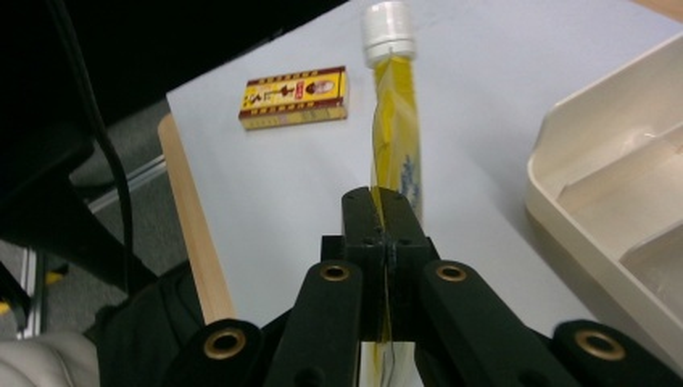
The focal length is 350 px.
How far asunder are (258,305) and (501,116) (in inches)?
11.05

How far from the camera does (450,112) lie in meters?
0.350

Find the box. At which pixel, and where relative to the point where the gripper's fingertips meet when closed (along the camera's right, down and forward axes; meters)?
(295,97), offset (-0.057, -0.110, 0.268)

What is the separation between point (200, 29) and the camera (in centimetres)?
128.8

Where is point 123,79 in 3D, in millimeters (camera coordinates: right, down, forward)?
(-812, -424, 1299)

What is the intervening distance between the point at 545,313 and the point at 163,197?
4.248 ft

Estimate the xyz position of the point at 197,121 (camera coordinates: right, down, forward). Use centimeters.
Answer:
(-17.9, -8.9, 43.6)

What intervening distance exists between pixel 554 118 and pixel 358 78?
0.234 meters

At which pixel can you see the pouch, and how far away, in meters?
(392,137), 0.121 meters

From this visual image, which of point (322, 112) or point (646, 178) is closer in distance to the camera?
point (646, 178)

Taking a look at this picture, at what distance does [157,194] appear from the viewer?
128.7 cm

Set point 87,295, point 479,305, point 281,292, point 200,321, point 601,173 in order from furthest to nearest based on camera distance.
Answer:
point 87,295 → point 200,321 → point 281,292 → point 601,173 → point 479,305

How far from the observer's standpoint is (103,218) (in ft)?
4.273

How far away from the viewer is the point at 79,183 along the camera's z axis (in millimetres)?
1393

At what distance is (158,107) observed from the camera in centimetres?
154.3

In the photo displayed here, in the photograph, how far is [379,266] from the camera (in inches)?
3.20

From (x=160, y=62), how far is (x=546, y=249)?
144.5 centimetres

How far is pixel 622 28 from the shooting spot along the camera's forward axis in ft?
1.145

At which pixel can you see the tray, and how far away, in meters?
(619,200), 0.263 meters

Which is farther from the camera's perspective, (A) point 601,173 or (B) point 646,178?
(B) point 646,178
